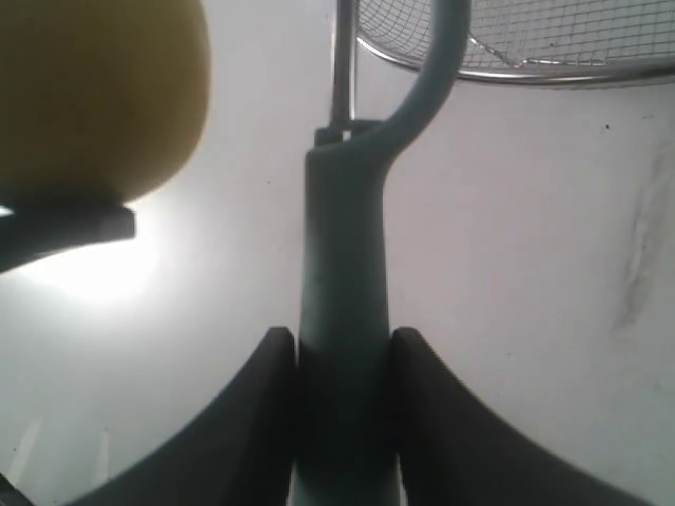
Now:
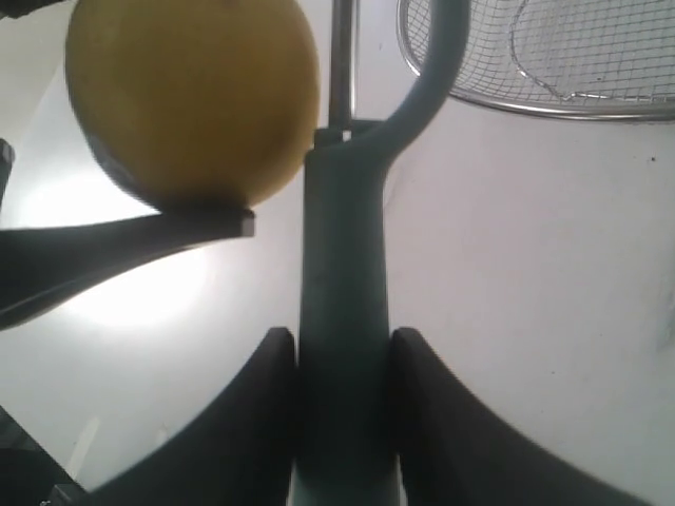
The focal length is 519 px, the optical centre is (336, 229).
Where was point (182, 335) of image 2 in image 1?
[126, 330]
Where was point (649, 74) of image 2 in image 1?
[602, 37]
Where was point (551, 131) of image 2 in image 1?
[503, 100]
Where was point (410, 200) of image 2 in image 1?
hidden
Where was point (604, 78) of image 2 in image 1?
[557, 43]
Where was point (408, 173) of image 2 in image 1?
hidden
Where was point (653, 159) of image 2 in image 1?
[607, 127]
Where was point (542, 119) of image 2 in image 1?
[494, 88]
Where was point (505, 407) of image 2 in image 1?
hidden
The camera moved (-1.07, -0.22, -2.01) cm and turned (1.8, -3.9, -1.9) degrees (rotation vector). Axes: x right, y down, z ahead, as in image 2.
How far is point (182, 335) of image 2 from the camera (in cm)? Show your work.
Match in image 1: (126, 330)
Lens distortion: small
With the camera's turn undone = (126, 330) rotated by (-1.8, 3.9, 1.9) degrees = (161, 338)
Parallax in x = 161 − 182 = -21 px
Pixels from centre = 161 − 336 = -175 px
Depth = (focal length × move right − pixels from centre × move ahead) / parallax = (519 × (-1.07) − (-175) × (-2.01)) / (-21) = (-555.33 − 351.75) / (-21) = -907.08 / (-21) = 43.2 cm
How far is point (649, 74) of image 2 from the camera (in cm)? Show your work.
Match in image 1: (602, 37)
Lens distortion: small
With the camera's turn undone = (602, 37) rotated by (-1.8, 3.9, 1.9) degrees = (651, 58)
Parallax in y = 58 − 74 = -16 px
Pixels from centre = 58 − 229 = -171 px
Depth = (focal length × move down − pixels from centre × move ahead) / parallax = (519 × (-0.22) − (-171) × (-2.01)) / (-16) = (-114.18 − 343.71) / (-16) = -457.89 / (-16) = 28.6 cm
